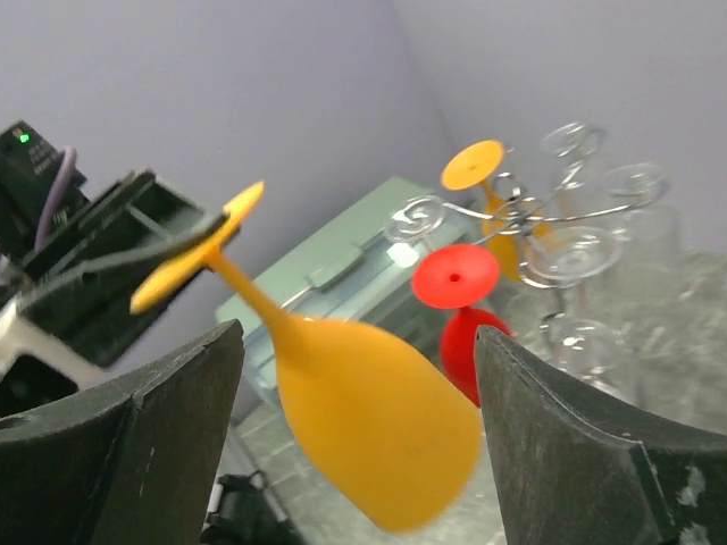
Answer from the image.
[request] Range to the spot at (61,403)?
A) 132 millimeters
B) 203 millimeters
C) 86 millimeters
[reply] C
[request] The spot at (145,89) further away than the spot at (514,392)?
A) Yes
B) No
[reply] A
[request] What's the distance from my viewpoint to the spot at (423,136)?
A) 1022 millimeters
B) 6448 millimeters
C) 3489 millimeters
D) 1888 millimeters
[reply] A
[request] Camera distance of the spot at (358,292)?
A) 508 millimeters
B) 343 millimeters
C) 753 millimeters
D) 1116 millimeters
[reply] C
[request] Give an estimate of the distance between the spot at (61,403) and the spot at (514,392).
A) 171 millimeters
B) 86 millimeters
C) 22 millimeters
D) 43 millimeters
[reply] B
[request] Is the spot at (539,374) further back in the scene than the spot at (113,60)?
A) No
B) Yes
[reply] A
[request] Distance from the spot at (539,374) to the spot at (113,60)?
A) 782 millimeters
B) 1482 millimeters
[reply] A
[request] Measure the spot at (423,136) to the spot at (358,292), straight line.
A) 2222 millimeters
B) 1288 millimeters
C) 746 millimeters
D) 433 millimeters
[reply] D
